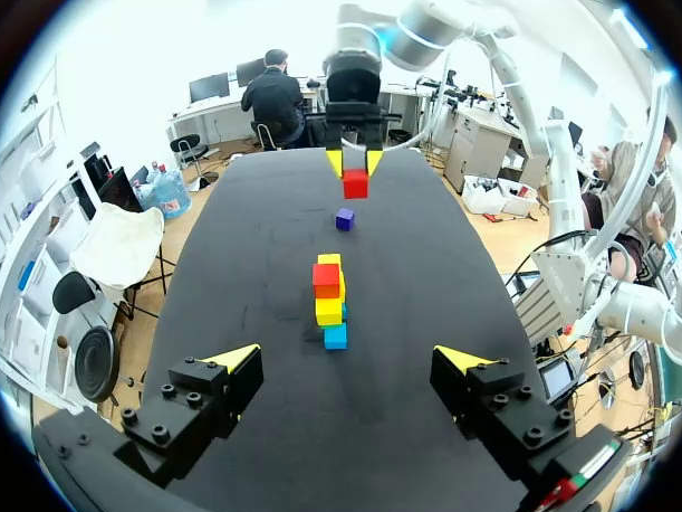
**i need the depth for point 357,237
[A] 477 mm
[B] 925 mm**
A

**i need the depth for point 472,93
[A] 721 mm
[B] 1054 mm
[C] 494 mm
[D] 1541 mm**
D

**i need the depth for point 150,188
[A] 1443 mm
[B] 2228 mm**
A

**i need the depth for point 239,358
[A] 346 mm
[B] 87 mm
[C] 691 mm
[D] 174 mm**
B

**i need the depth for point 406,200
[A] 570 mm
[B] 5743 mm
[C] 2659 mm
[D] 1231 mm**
A

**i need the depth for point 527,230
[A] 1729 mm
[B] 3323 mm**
A

